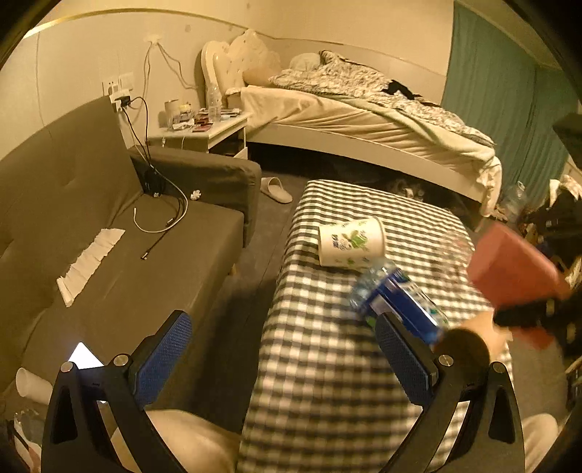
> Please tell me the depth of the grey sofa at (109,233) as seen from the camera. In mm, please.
594
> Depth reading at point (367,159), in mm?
1223
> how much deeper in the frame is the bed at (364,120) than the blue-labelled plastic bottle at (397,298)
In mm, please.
884
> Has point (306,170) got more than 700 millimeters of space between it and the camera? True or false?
True.
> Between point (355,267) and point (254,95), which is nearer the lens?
point (355,267)
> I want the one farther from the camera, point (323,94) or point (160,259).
point (323,94)
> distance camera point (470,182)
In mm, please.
1059
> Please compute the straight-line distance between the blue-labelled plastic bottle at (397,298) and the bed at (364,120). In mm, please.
1241
